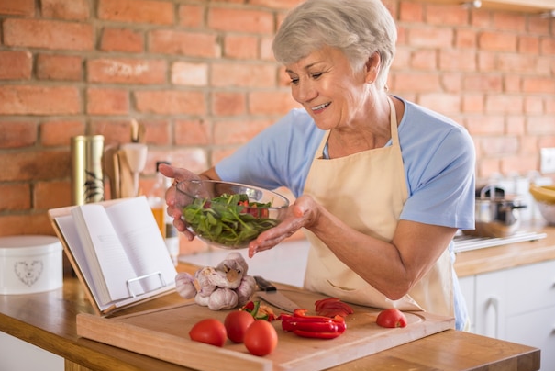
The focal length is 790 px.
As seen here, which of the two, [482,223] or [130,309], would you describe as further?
[482,223]

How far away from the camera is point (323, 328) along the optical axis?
1383mm

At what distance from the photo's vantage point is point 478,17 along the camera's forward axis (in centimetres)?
309

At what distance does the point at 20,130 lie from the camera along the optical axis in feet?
6.62

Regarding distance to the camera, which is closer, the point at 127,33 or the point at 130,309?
the point at 130,309

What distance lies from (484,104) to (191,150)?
53.7 inches

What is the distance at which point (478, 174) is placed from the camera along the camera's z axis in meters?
3.13

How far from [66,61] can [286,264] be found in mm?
831

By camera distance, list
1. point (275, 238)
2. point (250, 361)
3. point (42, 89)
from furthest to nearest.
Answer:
point (42, 89), point (275, 238), point (250, 361)

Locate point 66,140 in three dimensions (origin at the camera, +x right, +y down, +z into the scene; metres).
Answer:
(-0.56, -0.12, 2.09)

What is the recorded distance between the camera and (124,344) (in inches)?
54.7

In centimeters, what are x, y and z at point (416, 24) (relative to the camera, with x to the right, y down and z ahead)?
(51, -59, 288)

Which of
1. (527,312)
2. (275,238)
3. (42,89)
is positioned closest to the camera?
(275,238)

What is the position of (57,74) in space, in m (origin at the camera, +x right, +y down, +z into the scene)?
(-0.58, -0.29, 2.06)

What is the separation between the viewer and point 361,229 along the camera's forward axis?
1700 mm

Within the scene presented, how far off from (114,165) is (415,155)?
840mm

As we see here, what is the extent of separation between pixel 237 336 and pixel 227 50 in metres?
1.25

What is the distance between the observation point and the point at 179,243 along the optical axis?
233 cm

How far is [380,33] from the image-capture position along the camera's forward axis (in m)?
1.61

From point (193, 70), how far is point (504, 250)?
1.11m

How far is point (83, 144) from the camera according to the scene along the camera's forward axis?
2.03 metres

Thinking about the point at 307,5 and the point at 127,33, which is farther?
the point at 127,33

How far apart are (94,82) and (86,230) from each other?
0.62m
